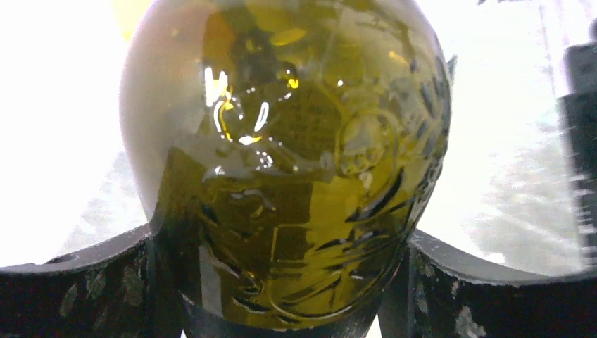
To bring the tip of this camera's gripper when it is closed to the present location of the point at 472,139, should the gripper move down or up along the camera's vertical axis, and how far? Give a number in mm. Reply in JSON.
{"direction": "up", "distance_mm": 57}

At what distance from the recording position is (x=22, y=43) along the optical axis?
0.45 m

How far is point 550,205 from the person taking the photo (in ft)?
1.04

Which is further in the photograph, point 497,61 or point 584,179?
point 497,61

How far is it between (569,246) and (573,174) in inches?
3.24

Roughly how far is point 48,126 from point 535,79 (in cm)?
72.4

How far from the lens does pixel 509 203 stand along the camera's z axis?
1.080ft

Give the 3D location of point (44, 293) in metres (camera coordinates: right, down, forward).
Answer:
(-0.044, 0.021, 0.052)

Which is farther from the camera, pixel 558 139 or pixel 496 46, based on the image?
pixel 496 46

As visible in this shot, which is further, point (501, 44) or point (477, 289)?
point (501, 44)

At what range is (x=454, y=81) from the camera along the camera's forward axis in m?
0.43

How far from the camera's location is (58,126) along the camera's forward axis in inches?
19.63

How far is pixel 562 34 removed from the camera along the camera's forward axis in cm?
41.7

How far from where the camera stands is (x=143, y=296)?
3.39 inches

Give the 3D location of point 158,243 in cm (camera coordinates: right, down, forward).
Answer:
(-4.4, 2.3, 9.5)

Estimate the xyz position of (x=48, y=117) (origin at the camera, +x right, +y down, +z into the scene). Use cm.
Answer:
(-40.3, -8.6, 48.6)

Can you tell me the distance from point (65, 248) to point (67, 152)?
0.16 m

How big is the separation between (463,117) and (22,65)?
64.1cm

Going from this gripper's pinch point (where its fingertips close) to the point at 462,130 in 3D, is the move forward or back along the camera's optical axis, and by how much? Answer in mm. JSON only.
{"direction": "forward", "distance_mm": 241}

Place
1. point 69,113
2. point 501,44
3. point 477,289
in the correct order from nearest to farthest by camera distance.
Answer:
1. point 477,289
2. point 501,44
3. point 69,113

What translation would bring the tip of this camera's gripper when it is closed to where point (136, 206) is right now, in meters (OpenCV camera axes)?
(-0.261, 0.042, 0.351)

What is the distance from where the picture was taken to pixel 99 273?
6.7 cm

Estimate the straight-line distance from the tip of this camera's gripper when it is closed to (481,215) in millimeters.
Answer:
279

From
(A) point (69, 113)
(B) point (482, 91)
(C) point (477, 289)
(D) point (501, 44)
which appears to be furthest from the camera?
(A) point (69, 113)

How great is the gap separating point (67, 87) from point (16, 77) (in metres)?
0.07

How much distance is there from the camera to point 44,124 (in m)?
0.48

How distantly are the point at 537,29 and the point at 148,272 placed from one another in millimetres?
573
